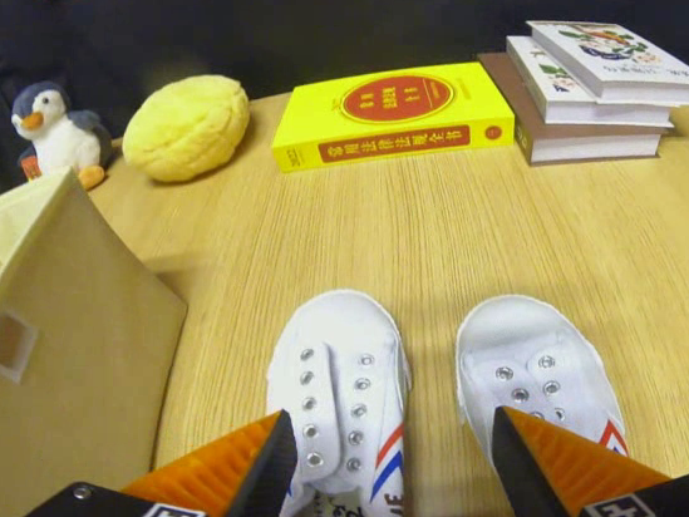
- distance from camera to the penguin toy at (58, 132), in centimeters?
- 50.2 centimeters
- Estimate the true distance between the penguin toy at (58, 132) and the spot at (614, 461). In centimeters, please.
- 73.1 centimeters
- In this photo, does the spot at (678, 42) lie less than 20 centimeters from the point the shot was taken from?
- No
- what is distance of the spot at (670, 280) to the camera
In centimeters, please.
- 24.7 centimeters
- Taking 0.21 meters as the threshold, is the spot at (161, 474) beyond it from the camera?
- No
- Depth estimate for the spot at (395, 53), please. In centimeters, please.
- 62.0 centimeters
